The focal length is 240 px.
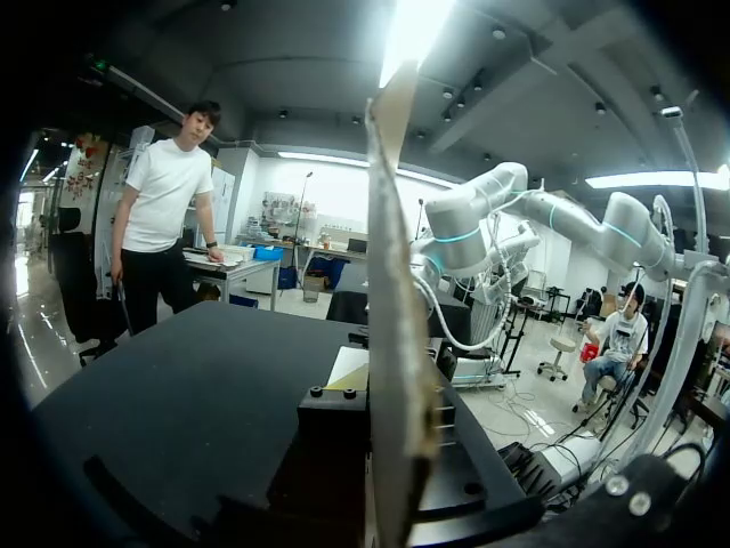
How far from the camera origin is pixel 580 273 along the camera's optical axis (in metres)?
4.615

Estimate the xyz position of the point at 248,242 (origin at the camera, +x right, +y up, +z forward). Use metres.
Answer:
(-2.364, 0.740, 3.965)

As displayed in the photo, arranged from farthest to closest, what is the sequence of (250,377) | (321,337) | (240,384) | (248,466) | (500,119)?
(500,119)
(321,337)
(250,377)
(240,384)
(248,466)

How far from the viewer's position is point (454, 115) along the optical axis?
107.33 inches

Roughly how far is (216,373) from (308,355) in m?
0.202

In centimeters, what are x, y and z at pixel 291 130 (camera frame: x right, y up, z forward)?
(-159.6, 287.8, 368.7)

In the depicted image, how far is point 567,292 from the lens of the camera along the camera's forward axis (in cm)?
466.5

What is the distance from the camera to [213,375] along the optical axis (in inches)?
12.59

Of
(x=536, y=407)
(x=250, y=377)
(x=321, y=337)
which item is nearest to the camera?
(x=250, y=377)

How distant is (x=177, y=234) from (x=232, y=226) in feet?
10.869

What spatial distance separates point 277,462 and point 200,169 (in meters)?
1.312

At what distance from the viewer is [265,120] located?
11.674 ft

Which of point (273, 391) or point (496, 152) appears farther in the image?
point (496, 152)

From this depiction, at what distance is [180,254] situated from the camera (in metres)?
0.934

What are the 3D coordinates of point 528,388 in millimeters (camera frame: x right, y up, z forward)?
(1394, -968, 1706)

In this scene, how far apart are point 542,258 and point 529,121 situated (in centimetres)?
302.4

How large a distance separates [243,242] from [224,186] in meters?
1.150

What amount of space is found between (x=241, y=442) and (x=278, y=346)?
285 mm

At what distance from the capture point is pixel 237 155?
11.355 feet

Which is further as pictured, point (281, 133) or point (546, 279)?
point (546, 279)

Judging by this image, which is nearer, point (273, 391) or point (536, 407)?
point (273, 391)

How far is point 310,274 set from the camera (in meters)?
4.267

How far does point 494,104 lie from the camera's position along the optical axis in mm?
1978
